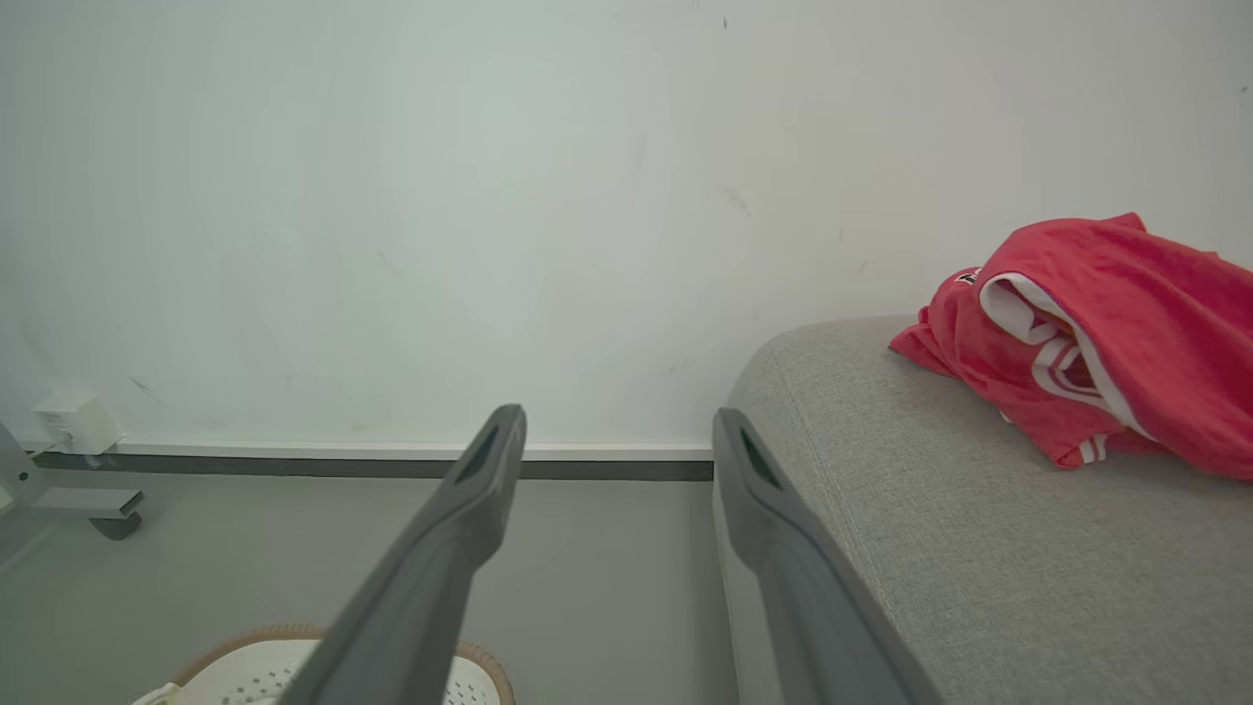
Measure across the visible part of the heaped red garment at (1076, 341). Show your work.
Physical span ≈ 13.5 cm
Edges: (1068, 467), (1084, 219)
Apparent span = √((1084 - 1068)² + (467 - 219)²) = 249 px
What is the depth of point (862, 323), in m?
0.434
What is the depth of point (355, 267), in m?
0.600
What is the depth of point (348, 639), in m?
0.057
